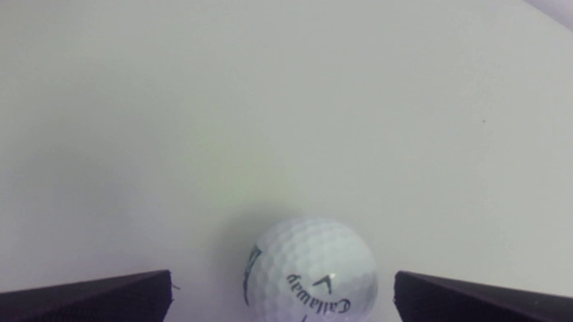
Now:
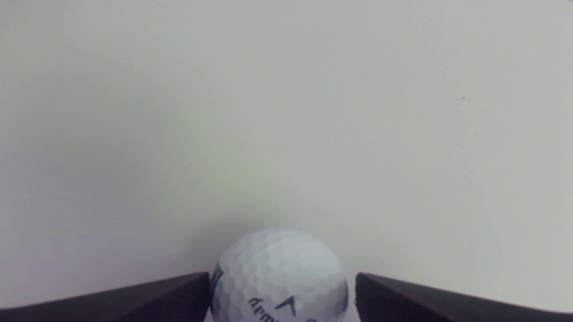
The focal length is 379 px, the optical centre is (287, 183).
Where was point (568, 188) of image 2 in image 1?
out of view
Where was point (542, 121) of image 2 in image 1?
[555, 147]
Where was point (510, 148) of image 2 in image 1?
[525, 169]
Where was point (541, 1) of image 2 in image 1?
[557, 38]
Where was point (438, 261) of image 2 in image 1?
[458, 266]
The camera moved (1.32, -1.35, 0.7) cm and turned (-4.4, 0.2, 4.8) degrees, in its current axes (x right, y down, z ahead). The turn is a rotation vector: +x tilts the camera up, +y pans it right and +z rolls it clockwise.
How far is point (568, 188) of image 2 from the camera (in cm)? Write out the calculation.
Match in image 1: out of view, so can't triangulate
Depth ≈ 15.2 cm
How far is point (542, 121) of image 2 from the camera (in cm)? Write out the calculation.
Match in image 1: (555, 147)
Lens distortion: too large to triangulate
Depth ≈ 16.8 cm
